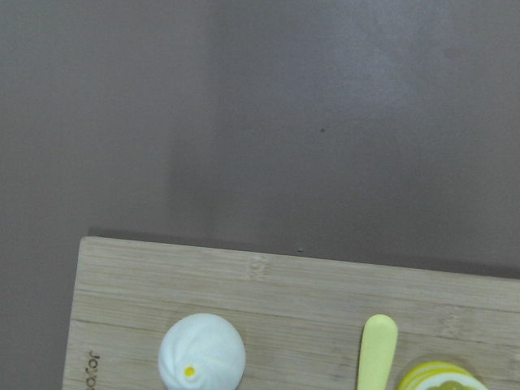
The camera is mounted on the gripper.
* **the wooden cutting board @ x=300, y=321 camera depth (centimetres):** 26.7
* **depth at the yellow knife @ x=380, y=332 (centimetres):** 25.3
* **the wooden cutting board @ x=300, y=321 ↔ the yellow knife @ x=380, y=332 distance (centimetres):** 5.5
